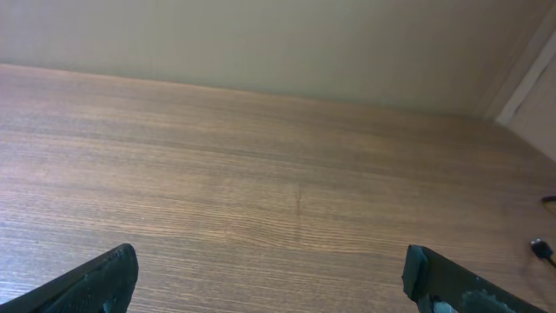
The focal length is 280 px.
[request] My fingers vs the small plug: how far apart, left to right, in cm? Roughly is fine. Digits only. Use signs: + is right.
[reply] 30
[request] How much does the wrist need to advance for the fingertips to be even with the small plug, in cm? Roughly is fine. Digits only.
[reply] 17
